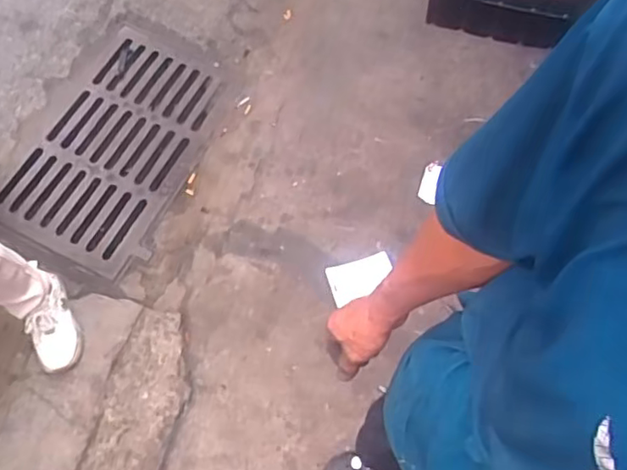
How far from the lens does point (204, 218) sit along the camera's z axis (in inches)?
63.75

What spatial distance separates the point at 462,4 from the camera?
62.56 inches

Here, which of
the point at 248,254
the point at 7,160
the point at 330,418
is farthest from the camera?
the point at 7,160

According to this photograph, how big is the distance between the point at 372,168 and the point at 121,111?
0.74 metres

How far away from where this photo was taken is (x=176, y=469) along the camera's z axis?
1334mm

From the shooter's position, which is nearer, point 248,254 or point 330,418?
point 330,418

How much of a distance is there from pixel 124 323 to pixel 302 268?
0.45 m

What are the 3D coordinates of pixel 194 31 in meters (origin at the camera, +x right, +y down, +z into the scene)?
(-0.357, -0.609, 1.799)

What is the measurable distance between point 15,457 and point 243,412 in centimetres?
50.0

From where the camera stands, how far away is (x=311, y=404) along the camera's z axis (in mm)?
1366

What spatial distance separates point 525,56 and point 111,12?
3.957ft

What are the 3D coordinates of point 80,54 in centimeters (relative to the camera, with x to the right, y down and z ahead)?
(-68.8, -53.2, 176.1)

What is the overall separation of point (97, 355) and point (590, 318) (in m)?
1.33

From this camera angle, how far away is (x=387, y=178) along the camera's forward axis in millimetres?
1566

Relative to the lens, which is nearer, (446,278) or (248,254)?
(446,278)

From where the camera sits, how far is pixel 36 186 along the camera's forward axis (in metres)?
1.61

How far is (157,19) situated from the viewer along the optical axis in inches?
71.59

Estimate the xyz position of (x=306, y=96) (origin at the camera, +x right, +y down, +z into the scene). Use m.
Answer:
(-0.021, -0.390, 1.700)

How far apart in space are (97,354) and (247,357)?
0.36 metres

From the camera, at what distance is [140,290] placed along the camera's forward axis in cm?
153.0

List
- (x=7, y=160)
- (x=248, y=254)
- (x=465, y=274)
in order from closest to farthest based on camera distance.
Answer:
1. (x=465, y=274)
2. (x=248, y=254)
3. (x=7, y=160)

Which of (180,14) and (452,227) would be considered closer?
(452,227)

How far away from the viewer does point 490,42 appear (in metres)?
1.65
